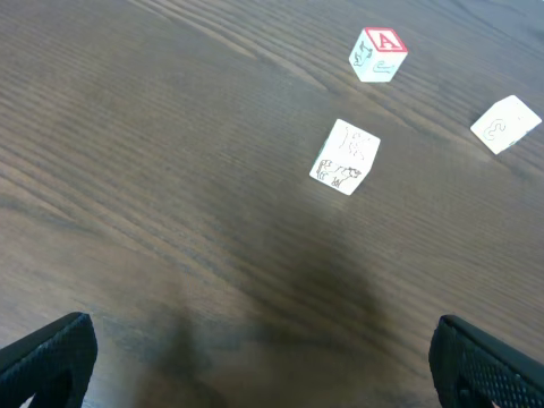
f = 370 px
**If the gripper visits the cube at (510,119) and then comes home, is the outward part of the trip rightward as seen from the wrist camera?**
yes

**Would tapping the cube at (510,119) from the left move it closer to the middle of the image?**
no

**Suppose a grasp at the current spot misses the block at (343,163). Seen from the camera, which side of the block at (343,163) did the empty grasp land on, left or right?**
left

